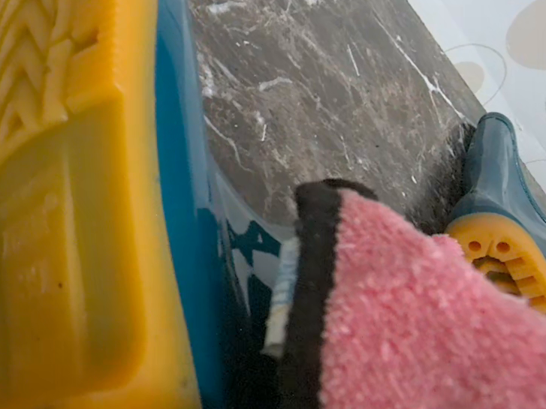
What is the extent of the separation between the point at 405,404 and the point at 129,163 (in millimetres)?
63

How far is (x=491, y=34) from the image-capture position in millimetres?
688

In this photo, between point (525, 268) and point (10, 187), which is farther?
point (525, 268)

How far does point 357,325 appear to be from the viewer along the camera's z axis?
0.104m

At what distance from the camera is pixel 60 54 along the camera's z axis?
104mm

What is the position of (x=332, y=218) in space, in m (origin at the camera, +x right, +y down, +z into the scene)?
(0.011, 0.002, 0.114)

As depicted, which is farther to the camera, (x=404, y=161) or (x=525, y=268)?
(x=404, y=161)

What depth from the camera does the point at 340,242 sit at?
0.111m

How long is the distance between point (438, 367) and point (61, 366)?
68 mm

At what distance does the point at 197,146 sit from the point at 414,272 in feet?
0.177

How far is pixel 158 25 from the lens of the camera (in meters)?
0.113

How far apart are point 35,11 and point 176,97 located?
0.041 metres

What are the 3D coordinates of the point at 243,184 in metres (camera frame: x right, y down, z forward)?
(-0.017, -0.010, 0.268)

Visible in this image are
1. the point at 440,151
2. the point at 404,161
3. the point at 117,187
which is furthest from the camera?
the point at 440,151

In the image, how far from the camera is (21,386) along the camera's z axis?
9.8cm

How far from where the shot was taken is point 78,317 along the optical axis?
0.316 ft

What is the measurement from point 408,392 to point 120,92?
0.242 feet

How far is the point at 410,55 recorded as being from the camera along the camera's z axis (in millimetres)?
555

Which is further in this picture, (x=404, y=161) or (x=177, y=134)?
(x=404, y=161)

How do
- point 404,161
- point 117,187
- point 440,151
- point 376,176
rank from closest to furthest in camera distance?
point 117,187 < point 376,176 < point 404,161 < point 440,151

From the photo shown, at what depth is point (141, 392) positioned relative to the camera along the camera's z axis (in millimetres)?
87

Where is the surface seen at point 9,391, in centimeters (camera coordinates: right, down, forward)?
(-5.6, 3.8, 9.9)

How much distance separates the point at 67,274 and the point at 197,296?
0.094 feet
